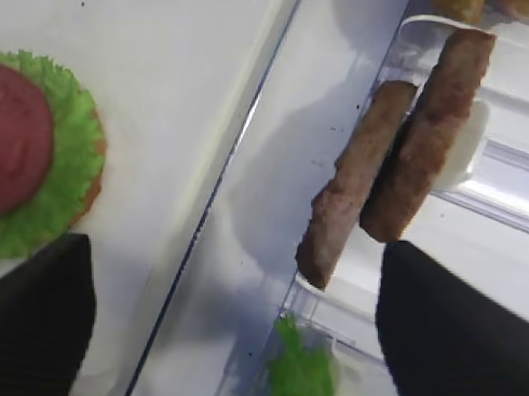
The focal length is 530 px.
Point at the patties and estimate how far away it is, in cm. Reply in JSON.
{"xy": [397, 162], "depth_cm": 17.8}
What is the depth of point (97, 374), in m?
0.279
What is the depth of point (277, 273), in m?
0.271
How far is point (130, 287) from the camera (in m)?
0.282
